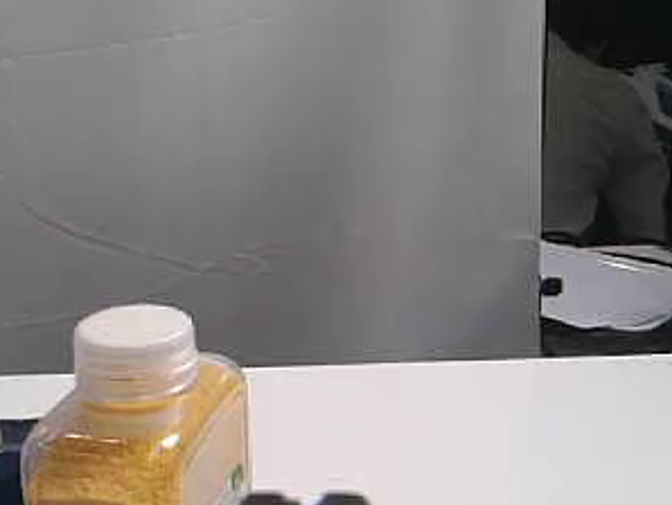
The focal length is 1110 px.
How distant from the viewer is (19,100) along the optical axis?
3.336 feet

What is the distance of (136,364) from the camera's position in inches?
13.64

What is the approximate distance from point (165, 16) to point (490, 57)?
0.943ft

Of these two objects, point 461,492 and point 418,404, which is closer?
point 461,492

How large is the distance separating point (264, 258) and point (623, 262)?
46.0 centimetres

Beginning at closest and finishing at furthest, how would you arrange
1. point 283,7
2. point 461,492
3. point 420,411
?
point 461,492 → point 420,411 → point 283,7

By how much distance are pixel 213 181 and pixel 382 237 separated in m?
0.167

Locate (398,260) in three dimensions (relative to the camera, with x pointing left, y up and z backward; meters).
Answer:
(-0.057, -0.007, -1.019)

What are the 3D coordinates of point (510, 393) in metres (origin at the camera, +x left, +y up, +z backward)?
(-0.106, -0.086, -0.676)

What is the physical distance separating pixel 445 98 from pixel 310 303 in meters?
0.236

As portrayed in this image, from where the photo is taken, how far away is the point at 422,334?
1032 mm

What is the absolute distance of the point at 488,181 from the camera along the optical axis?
0.967m

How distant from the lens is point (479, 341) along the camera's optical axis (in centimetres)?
101.2

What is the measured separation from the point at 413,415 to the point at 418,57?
1.330ft

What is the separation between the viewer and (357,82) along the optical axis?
98.3 centimetres

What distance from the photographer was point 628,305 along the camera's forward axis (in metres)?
1.162

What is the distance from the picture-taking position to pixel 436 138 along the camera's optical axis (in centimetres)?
97.3

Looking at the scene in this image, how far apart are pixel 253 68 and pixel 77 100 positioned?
0.166m

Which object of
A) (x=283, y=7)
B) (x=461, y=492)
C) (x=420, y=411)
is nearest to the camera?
(x=461, y=492)

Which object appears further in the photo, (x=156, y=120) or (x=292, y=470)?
(x=156, y=120)

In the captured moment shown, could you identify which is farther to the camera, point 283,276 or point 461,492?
point 283,276

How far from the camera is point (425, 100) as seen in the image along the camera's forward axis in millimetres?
967

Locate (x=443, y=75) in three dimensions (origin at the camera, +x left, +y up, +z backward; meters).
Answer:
(-0.090, 0.149, -0.954)
